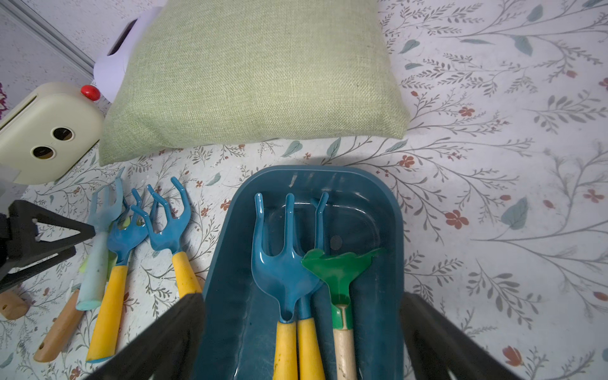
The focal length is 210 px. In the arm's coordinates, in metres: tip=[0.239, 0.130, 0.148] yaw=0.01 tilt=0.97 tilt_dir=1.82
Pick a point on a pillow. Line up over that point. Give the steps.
Pillow: pixel (252, 70)
Going straight down, the gripper lands at: (343, 304)
Error right in the image ~ -0.063 m
Error up in the image ~ 0.202 m
Image right, in the arm's axes = (cos(yaw), sin(yaw)) = (cos(0.01), sin(0.01)) = (1.000, 0.010)
Image up, in the arm's axes = (-sin(yaw), cos(yaw)) = (-0.010, 1.000)
Move = error right * image right + error up * image up = -0.063 * (1.000, 0.010) + 0.202 * (-0.010, 1.000) = (-0.065, 0.201) m
Target = tip + move = (0.239, 0.130) + (-0.065, 0.201) = (0.174, 0.331) m
Length of the move = sqrt((-0.065)**2 + 0.201**2) = 0.211 m
Lined up to begin with (within 0.02 m)? 0.211 >= 0.02, so no
